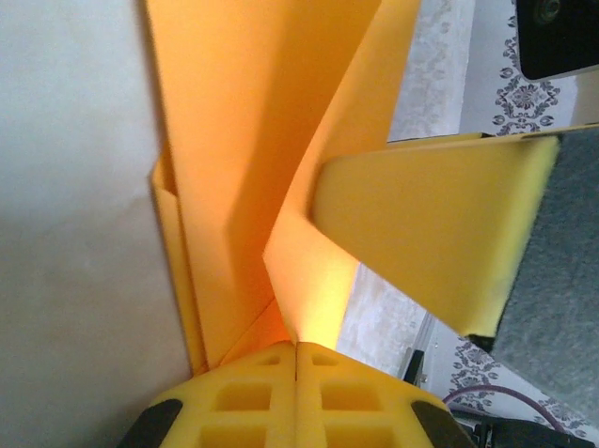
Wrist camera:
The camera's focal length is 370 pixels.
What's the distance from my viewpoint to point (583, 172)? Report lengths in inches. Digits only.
2.0
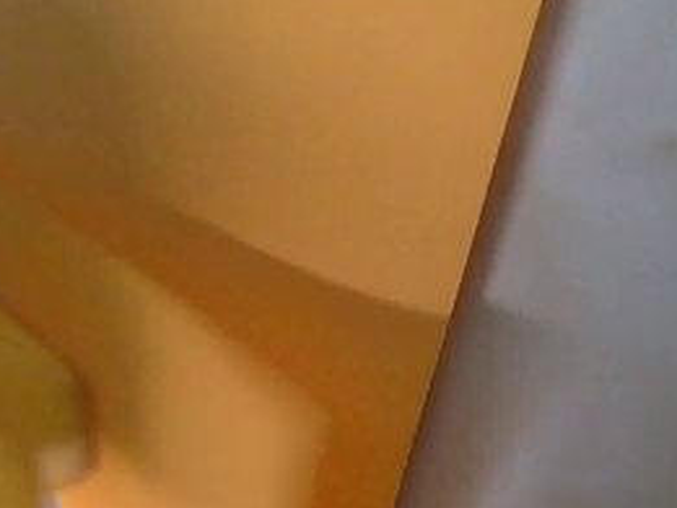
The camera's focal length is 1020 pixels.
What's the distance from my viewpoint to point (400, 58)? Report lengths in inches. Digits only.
4.4
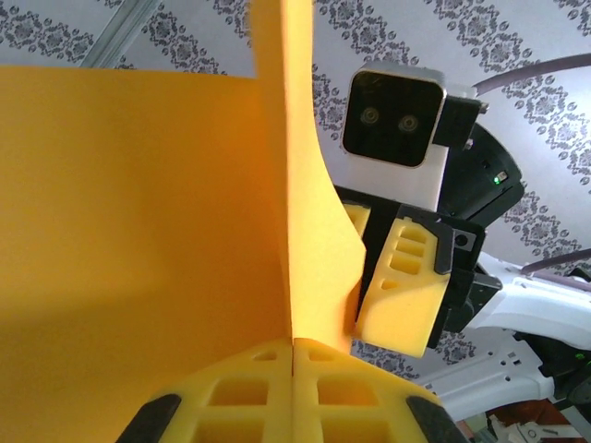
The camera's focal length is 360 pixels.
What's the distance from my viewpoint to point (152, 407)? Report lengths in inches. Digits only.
2.4
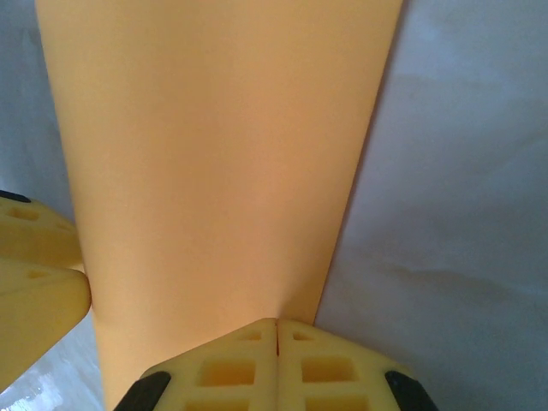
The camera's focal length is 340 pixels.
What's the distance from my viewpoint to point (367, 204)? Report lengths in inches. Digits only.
2.9
